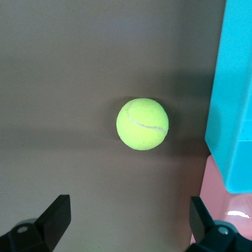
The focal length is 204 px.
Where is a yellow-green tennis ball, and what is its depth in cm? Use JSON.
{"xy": [142, 124], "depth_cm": 24.4}
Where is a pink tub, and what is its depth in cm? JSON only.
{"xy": [249, 220], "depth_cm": 40.3}
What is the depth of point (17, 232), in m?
0.102
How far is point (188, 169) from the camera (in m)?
0.346
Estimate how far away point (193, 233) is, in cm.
13.5
